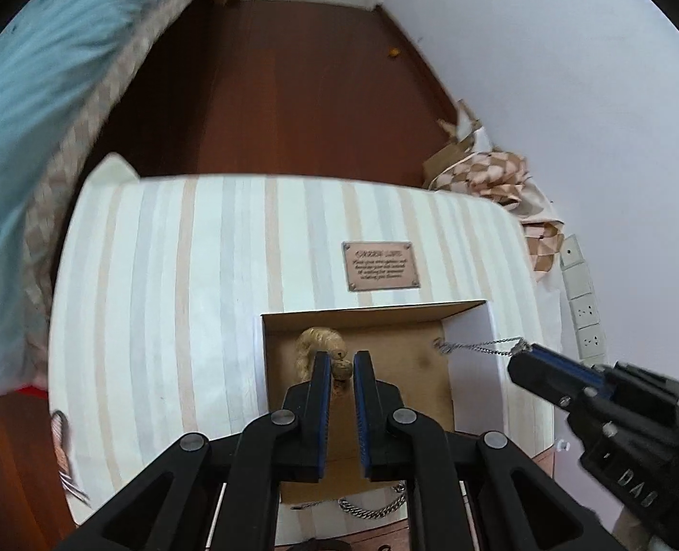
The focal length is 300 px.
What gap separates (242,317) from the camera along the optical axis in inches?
9.22

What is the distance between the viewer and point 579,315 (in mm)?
625

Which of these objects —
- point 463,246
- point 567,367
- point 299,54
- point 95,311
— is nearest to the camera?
point 567,367

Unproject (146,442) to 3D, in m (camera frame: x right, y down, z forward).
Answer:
(-0.161, 0.138, 0.177)

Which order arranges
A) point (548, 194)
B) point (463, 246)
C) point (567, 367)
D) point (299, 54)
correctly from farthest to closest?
point (299, 54)
point (548, 194)
point (463, 246)
point (567, 367)

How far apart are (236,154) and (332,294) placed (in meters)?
0.746

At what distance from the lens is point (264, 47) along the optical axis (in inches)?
41.00

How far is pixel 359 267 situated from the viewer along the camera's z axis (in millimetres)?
275

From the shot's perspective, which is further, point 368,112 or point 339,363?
point 368,112

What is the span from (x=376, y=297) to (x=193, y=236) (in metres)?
0.179

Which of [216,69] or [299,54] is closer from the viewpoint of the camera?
[216,69]

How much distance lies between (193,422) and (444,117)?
1385 millimetres

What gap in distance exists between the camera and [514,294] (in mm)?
317

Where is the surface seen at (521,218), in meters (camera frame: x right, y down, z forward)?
(0.477, -0.153, 0.660)

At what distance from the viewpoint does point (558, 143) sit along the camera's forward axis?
2.067ft

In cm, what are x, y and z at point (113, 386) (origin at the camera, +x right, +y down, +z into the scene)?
(-19.3, 9.4, 18.4)

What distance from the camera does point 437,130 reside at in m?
1.089

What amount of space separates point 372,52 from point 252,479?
1.700 metres

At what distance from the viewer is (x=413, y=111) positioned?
1093 millimetres

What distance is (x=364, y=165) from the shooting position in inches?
36.08

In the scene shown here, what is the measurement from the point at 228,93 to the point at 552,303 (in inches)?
50.68

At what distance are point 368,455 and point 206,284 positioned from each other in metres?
0.211

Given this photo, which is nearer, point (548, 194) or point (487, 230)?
point (487, 230)
